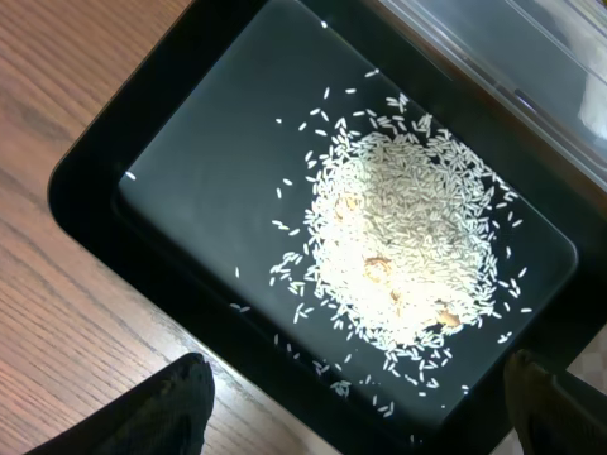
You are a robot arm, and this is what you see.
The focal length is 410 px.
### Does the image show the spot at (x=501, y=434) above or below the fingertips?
below

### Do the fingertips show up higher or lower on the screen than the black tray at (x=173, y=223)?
lower

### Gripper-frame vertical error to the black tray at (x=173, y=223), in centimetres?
3.3 down

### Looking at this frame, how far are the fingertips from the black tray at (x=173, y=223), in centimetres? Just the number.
18.8

